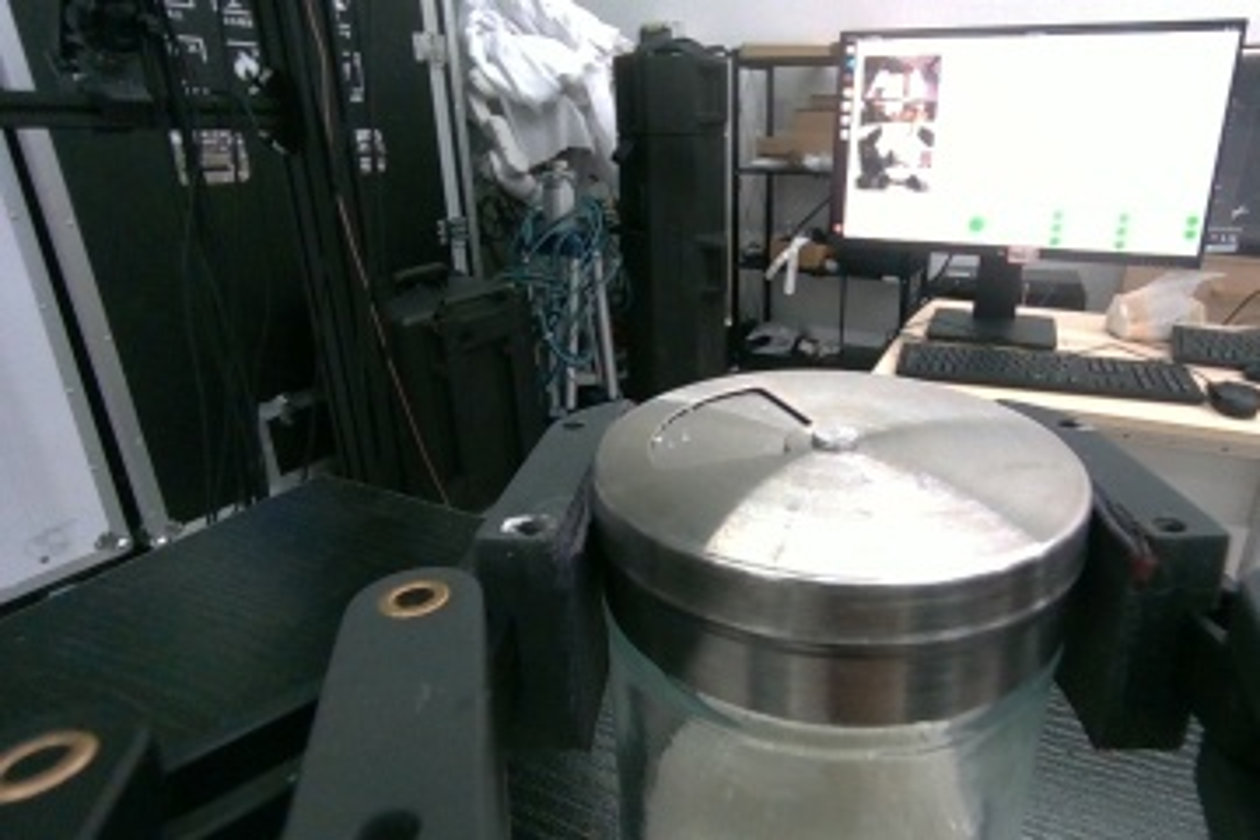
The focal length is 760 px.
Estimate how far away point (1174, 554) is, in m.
0.070
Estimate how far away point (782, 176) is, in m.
3.133
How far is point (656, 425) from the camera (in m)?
0.090
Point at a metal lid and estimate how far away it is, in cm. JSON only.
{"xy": [841, 512], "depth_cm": 7.2}
